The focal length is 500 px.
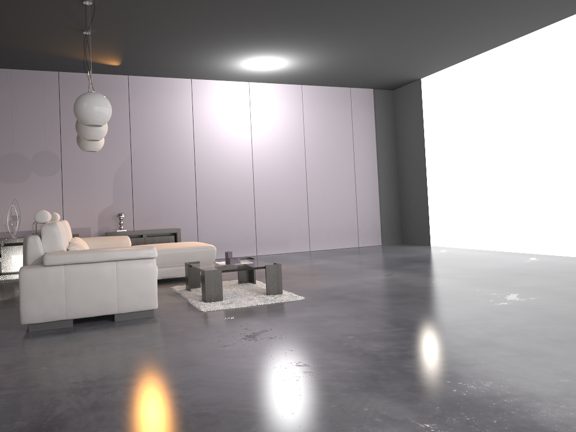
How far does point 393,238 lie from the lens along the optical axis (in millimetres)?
9590

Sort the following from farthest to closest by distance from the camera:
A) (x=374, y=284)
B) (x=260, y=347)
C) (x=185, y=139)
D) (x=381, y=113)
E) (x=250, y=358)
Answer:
(x=381, y=113)
(x=185, y=139)
(x=374, y=284)
(x=260, y=347)
(x=250, y=358)

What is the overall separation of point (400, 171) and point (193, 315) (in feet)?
21.8

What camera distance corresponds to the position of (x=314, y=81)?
8817mm

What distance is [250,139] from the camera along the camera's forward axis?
28.1 ft

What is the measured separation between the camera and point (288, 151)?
8838 millimetres

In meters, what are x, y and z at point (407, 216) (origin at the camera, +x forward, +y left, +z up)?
(9.48, -2.27, -0.48)

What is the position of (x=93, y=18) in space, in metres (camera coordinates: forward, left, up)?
(5.55, 2.17, 1.93)

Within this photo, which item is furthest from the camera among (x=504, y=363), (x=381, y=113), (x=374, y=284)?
(x=381, y=113)

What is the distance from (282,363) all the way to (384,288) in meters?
2.27

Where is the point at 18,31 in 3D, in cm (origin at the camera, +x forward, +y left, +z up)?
(583, 315, 187)

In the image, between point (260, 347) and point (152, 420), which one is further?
point (260, 347)

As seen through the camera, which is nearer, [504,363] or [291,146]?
[504,363]

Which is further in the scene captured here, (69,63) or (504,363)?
(69,63)

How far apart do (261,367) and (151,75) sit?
6.44 metres

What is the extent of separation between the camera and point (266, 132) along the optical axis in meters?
8.70

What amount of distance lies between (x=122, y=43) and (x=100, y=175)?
7.18ft

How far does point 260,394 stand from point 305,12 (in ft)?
15.2

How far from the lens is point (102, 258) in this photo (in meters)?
3.64

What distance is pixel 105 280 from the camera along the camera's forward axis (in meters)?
3.64

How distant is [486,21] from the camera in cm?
623

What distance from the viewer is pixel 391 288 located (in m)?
4.55

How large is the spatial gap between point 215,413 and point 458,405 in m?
0.92
